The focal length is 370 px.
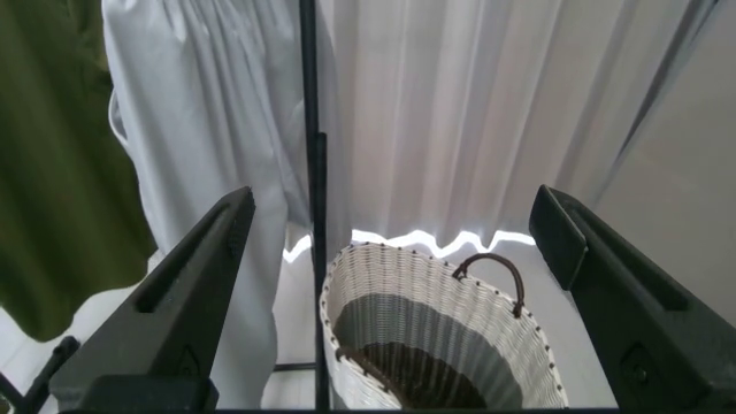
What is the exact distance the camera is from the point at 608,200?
4.557 feet

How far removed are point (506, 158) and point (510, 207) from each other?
0.778 feet

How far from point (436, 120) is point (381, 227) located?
473 millimetres

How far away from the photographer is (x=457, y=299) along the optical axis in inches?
31.44

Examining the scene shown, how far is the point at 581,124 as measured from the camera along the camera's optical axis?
1.276m

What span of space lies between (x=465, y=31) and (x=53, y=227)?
1079mm

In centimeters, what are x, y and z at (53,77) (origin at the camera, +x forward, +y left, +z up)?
(54.7, 46.7, 19.1)

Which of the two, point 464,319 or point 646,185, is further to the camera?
point 646,185

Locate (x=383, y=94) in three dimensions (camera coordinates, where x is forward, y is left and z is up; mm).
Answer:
(1173, -57, 349)

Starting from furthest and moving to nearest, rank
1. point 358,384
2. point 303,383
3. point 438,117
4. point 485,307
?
point 438,117, point 303,383, point 485,307, point 358,384

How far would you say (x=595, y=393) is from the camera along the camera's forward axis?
40.27 inches

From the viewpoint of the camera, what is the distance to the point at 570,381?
1052 mm

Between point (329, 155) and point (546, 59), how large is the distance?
88.7 centimetres

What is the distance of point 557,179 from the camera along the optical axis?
55.25 inches

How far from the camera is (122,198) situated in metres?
0.688

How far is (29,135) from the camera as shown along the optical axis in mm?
546

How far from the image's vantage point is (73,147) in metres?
0.590

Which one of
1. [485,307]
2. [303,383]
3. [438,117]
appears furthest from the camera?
[438,117]

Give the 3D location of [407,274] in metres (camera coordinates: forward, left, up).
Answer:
(0.833, -0.095, -0.155)

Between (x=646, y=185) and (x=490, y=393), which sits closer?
(x=490, y=393)

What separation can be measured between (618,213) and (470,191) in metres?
0.537

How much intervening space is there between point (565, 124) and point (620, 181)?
1.078 ft

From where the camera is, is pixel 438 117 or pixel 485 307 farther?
pixel 438 117
